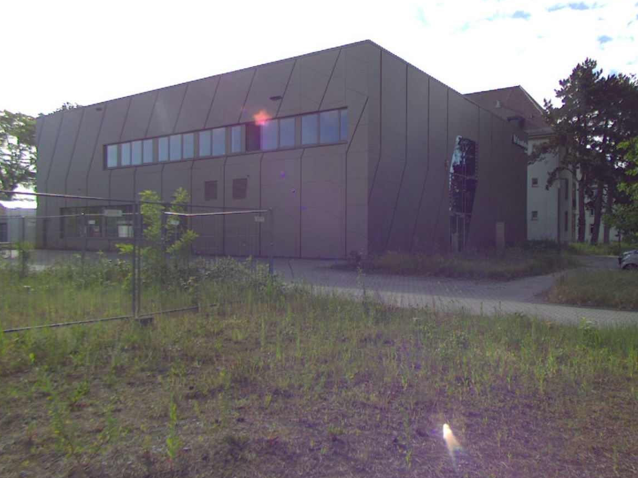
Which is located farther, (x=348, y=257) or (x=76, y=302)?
(x=348, y=257)

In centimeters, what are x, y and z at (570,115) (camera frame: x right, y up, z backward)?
(2402, 1141, -5237)

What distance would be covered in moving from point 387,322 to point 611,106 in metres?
48.6

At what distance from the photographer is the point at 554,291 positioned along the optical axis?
12682 mm

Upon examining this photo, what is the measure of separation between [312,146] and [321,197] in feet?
8.25

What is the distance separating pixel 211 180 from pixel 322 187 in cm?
777

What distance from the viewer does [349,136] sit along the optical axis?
2582 centimetres

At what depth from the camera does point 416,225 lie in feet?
96.3

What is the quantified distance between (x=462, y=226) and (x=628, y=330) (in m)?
27.8

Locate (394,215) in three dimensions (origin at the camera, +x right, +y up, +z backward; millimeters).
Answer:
(3775, 1107, -27328)

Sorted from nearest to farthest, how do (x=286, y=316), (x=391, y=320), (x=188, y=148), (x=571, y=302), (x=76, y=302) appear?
(x=286, y=316) < (x=391, y=320) < (x=76, y=302) < (x=571, y=302) < (x=188, y=148)

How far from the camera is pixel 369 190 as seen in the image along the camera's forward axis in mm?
25407

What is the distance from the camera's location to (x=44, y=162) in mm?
41781

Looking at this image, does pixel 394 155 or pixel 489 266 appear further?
pixel 394 155

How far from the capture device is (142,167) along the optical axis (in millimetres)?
34959

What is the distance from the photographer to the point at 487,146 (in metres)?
38.5

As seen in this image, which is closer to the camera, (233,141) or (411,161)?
(411,161)

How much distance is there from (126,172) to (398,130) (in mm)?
18646

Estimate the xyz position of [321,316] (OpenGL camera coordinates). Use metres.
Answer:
(0.03, -1.16, -8.44)

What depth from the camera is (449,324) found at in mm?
8336

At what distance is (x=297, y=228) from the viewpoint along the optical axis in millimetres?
27626

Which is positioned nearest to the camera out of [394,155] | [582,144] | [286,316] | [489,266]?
[286,316]

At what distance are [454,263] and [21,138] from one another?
74808mm
